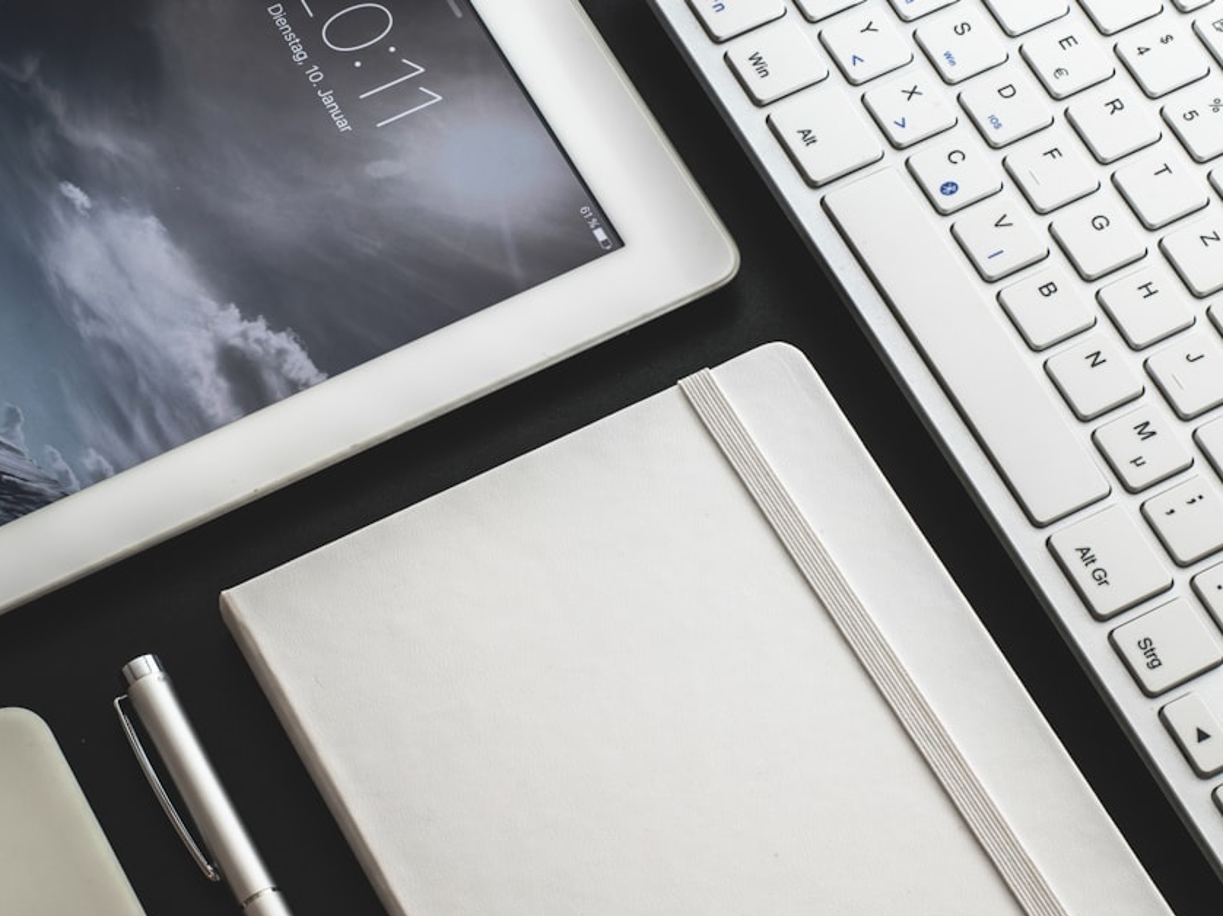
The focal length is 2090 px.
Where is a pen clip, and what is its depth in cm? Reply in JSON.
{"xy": [164, 794], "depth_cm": 46.8}
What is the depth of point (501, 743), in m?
0.450
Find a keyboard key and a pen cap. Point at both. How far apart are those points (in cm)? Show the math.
Keyboard key: at (966, 347), depth ≈ 48.1 cm
Pen cap: at (196, 778), depth ≈ 45.9 cm
Gap in the image plane ≈ 19.9 cm
Depth gap = 48.1 - 45.9 = 2.2 cm
Straight-line distance = √(gap in the image plane² + depth gap²) = √(19.9² + 2.2²) = 20.0 cm
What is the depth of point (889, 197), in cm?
49.1
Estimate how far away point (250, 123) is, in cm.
50.0
